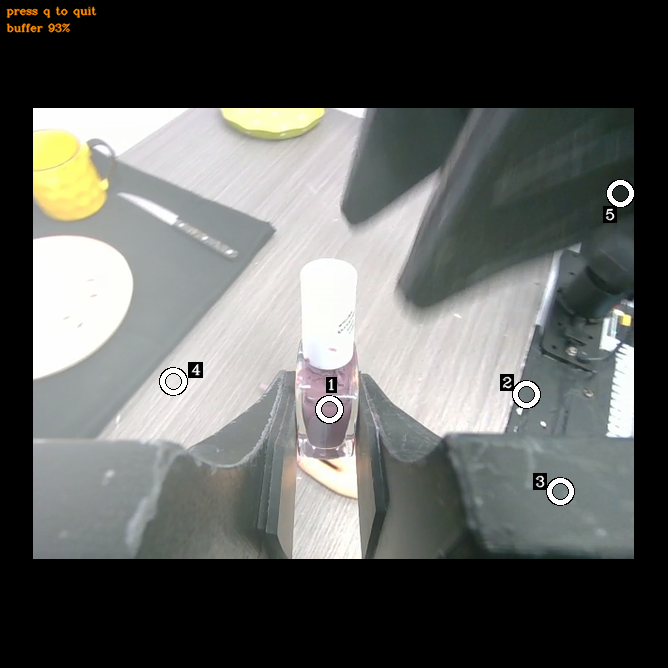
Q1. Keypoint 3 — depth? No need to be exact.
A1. Estimated at 3 centimeters.

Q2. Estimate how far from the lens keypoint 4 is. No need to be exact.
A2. Keypoint 4 sits about 41 centimeters away.

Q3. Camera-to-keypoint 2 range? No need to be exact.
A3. Looks like 43 centimeters.

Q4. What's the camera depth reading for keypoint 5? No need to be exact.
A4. Its depth is about 9 centimeters.

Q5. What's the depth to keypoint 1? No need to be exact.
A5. 11 centimeters, roughly.

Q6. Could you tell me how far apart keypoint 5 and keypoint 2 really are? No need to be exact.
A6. 39 centimeters or so.

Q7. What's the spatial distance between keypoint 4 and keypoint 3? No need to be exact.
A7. About 43 centimeters apart.

